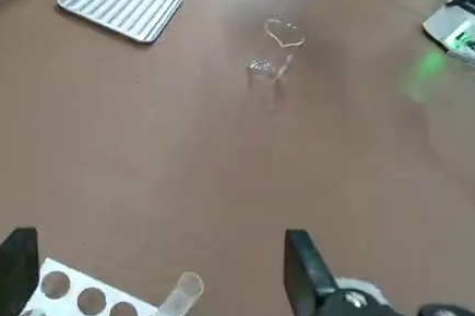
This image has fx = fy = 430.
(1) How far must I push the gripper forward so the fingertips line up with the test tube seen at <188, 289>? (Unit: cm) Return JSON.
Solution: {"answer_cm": 13.7}
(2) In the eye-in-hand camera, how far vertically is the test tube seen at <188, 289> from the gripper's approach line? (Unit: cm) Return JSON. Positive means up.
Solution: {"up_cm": -10.6}
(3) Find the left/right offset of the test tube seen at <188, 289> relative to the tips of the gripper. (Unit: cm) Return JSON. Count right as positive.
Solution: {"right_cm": 0.7}
